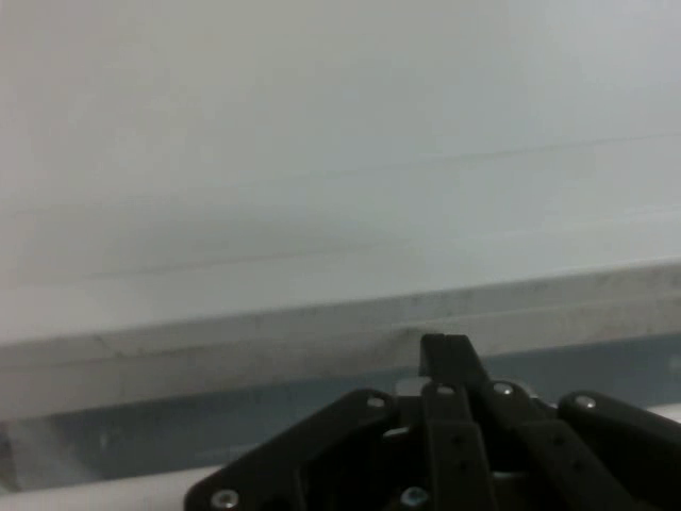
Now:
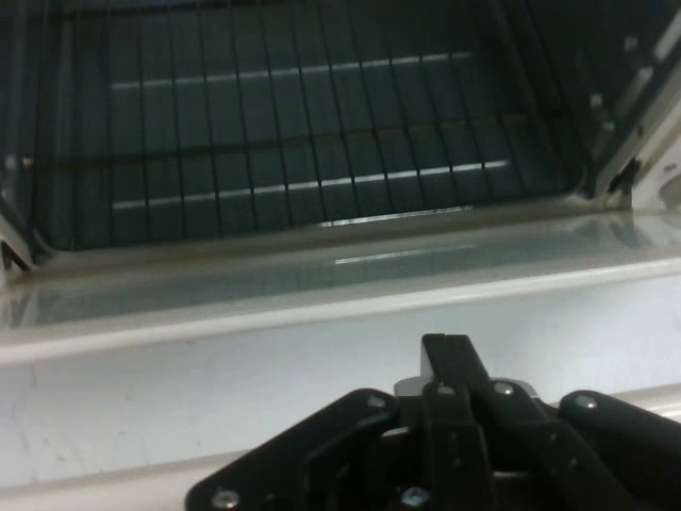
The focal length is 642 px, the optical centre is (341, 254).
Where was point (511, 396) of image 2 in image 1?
on the gripper
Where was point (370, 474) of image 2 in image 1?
moved
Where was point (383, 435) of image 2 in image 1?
moved
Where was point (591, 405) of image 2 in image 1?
on the gripper
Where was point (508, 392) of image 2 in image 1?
on the gripper
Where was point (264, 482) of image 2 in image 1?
on the gripper
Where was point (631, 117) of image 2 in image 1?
out of view
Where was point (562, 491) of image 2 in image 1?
on the gripper
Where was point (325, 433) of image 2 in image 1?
on the gripper
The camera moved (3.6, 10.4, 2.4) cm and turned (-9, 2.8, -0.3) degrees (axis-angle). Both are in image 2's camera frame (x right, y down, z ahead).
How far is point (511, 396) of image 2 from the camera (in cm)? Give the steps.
In image 1: it moves with the camera, so can't triangulate
Depth ≈ 13.5 cm
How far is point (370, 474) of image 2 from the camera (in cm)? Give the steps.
In image 1: it moved, so can't triangulate
Depth ≈ 12.9 cm
